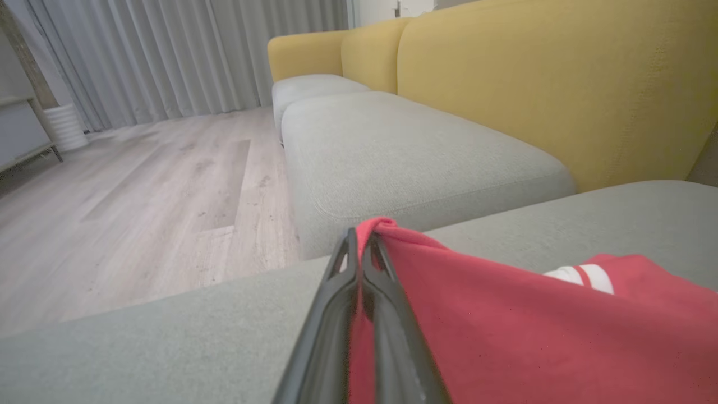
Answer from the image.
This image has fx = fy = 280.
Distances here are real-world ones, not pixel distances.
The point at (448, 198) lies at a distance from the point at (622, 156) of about 38 cm.
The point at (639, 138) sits 50 cm from the camera.
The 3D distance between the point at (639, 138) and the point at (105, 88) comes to 399 cm.
